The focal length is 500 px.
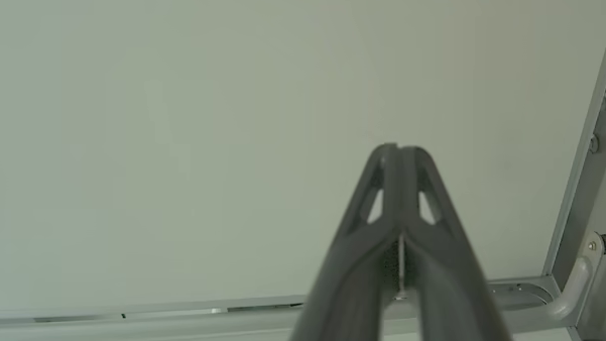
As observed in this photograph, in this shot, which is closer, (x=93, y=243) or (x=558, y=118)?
(x=558, y=118)

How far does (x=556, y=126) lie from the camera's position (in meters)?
0.764

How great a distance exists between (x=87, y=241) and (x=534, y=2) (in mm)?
840

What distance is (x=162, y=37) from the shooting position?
0.704 meters

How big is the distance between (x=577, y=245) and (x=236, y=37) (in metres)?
0.785

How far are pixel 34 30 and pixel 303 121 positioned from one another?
0.382 meters

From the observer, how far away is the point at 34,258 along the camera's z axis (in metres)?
0.976

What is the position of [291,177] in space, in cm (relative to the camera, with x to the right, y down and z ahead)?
(-1.6, 1.0, 84.3)

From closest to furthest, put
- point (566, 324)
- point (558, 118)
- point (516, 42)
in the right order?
point (516, 42) < point (558, 118) < point (566, 324)

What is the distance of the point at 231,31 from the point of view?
69.4 centimetres

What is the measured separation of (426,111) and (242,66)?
288mm

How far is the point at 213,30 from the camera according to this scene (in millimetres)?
694

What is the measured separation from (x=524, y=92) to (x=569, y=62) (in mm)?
80

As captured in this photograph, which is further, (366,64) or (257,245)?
(257,245)

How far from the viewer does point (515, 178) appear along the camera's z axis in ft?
2.726

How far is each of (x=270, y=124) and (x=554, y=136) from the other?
46.8cm

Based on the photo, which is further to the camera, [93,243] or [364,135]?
[93,243]

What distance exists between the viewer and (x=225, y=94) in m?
0.754

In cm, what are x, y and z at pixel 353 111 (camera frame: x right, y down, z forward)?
(7.9, -9.2, 76.5)

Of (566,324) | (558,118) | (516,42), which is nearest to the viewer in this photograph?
(516,42)

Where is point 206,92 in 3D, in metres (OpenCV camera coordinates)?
(-0.140, -0.116, 0.753)

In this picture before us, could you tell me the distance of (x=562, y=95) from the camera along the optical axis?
728mm

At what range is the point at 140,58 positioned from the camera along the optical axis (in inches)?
28.44
